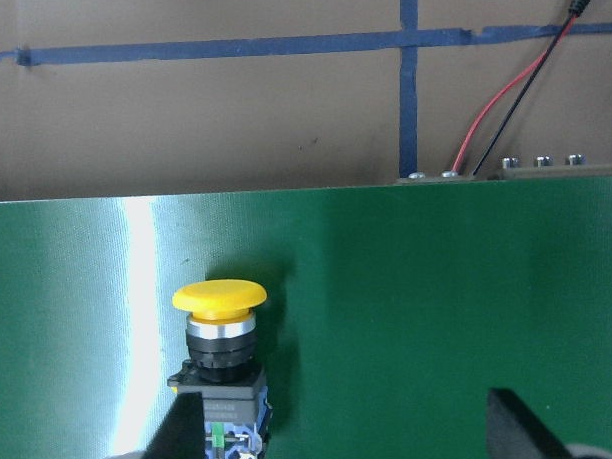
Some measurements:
From the lens, point (230, 117) is about 0.284 meters away.
Of point (509, 142) and point (201, 291), the one in front from the camera's view is point (201, 291).
Measured from the camera, point (476, 393) is 0.211 meters away.
Going straight from point (395, 364) to point (230, 117) covers 0.172 meters.
